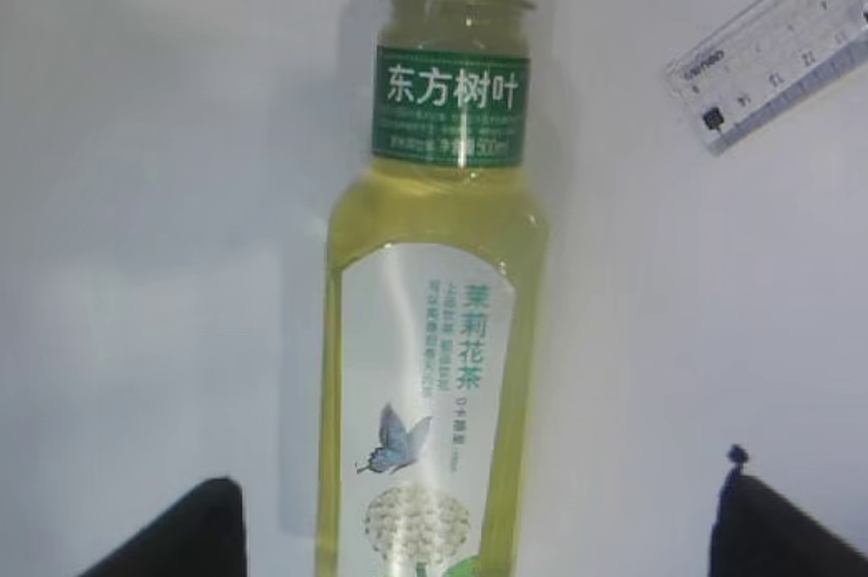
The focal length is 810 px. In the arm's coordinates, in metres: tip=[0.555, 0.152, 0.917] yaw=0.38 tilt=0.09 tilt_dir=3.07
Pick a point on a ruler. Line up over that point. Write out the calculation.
Ruler: at (855, 0)
Going straight down, the gripper lands at: (502, 330)
Gap right in the image ≈ 0.096 m
Gap up in the image ≈ 0.080 m
Image right, in the arm's axes = (cos(yaw), sin(yaw)) = (cos(0.38), sin(0.38)) = (0.929, 0.371)
Image up, in the arm's axes = (-sin(yaw), cos(yaw)) = (-0.371, 0.929)
Move = gap right * image right + gap up * image up = 0.096 * (0.929, 0.371) + 0.080 * (-0.371, 0.929) = (0.060, 0.110) m
Goal = tip + move = (0.555, 0.152) + (0.060, 0.110) = (0.615, 0.262) m
Length of the move = sqrt(0.060^2 + 0.110^2) = 0.125 m
Lined up already (within 0.02 m)? 0.125 >= 0.02, so no
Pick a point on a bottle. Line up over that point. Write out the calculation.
Bottle: at (438, 236)
Going straight down, the gripper lands at: (502, 330)
Gap right in the image ≈ -0.016 m
Gap up in the image ≈ 0.025 m
Image right, in the arm's axes = (cos(yaw), sin(yaw)) = (cos(0.38), sin(0.38)) = (0.929, 0.371)
Image up, in the arm's axes = (-sin(yaw), cos(yaw)) = (-0.371, 0.929)
Move = gap right * image right + gap up * image up = -0.016 * (0.929, 0.371) + 0.025 * (-0.371, 0.929) = (-0.024, 0.017) m
Goal = tip + move = (0.555, 0.152) + (-0.024, 0.017) = (0.531, 0.169) m
Length of the move = sqrt((-0.024)^2 + 0.017^2) = 0.029 m
Lined up already (within 0.02 m)? 0.029 >= 0.02, so no
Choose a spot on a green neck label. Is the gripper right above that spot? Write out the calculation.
Green neck label: at (450, 108)
Going straight down, the gripper lands at: (502, 330)
Gap right in the image ≈ -0.014 m
Gap up in the image ≈ 0.054 m
Image right, in the arm's axes = (cos(yaw), sin(yaw)) = (cos(0.38), sin(0.38)) = (0.929, 0.371)
Image up, in the arm's axes = (-sin(yaw), cos(yaw)) = (-0.371, 0.929)
Move = gap right * image right + gap up * image up = -0.014 * (0.929, 0.371) + 0.054 * (-0.371, 0.929) = (-0.033, 0.045) m
Goal = tip + move = (0.555, 0.152) + (-0.033, 0.045) = (0.522, 0.197) m
Length of the move = sqrt((-0.033)^2 + 0.045^2) = 0.056 m
Lined up (within 0.02 m)? 0.056 >= 0.02, so no
